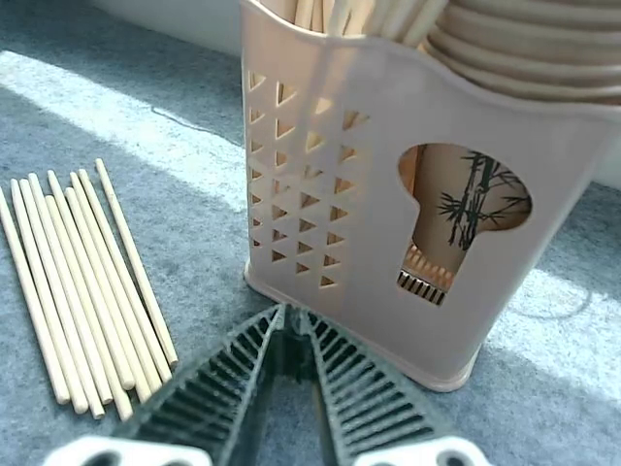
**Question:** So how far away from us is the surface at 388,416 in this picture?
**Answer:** Around 8.5 cm.

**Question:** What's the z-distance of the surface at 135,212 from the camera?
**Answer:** Close to 29.9 cm.

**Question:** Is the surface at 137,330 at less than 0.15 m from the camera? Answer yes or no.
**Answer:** No

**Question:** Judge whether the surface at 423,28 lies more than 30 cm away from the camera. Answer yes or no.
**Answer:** No

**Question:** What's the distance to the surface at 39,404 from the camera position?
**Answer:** 19.6 cm.

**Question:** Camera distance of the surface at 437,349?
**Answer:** Roughly 21.1 cm from the viewpoint.

